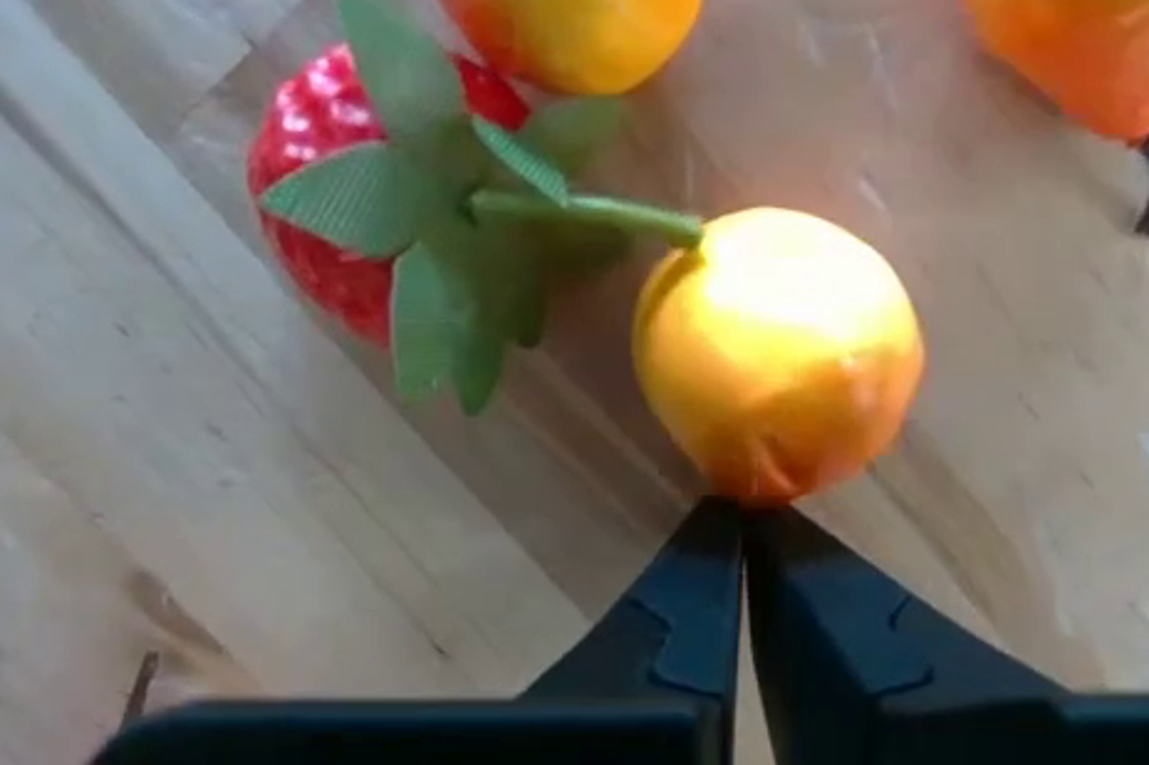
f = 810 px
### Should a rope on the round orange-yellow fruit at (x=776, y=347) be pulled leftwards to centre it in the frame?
yes

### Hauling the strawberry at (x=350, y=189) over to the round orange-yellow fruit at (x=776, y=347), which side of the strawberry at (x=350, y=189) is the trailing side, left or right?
left

